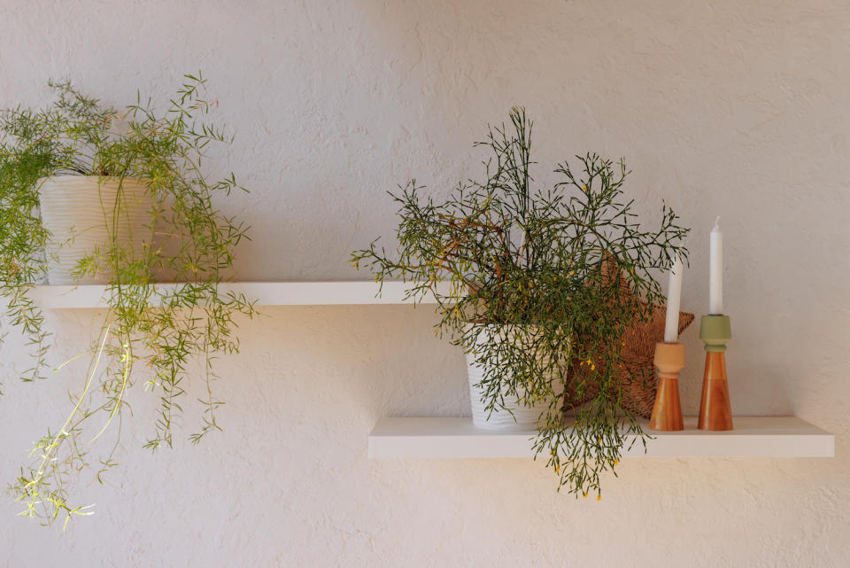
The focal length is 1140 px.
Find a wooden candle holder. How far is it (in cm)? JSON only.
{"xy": [715, 374], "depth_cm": 207.5}
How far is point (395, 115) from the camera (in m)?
2.192
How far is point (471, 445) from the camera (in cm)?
199.6
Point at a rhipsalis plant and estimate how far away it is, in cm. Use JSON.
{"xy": [538, 289], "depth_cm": 192.9}
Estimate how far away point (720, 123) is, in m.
2.201
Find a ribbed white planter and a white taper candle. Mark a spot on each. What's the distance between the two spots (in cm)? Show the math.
Ribbed white planter: pixel (89, 221), depth ≈ 201.2 cm
White taper candle: pixel (715, 271), depth ≈ 203.1 cm
Gap in the image plane ≈ 111.4 cm
Depth gap = 203.1 - 201.2 = 1.9 cm
Straight-line distance = √(gap in the image plane² + depth gap²) = √(111.4² + 1.9²) = 111.4 cm
